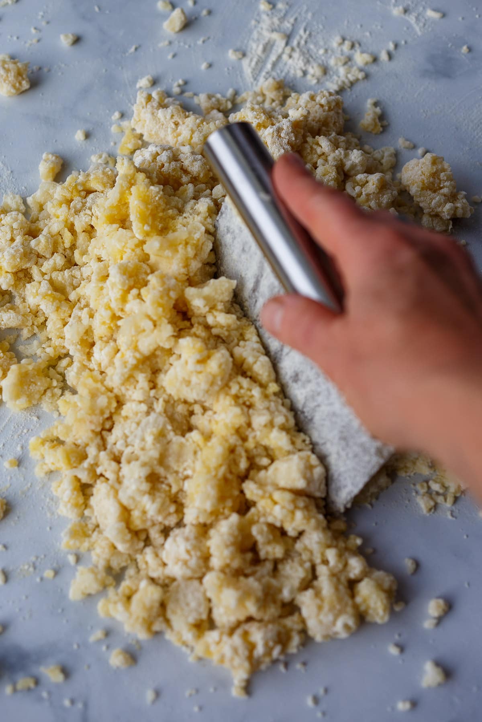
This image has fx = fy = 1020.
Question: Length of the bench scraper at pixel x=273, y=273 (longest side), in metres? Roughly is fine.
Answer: 0.15 m or so.

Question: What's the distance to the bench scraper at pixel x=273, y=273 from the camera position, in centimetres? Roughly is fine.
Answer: Close to 41 cm.

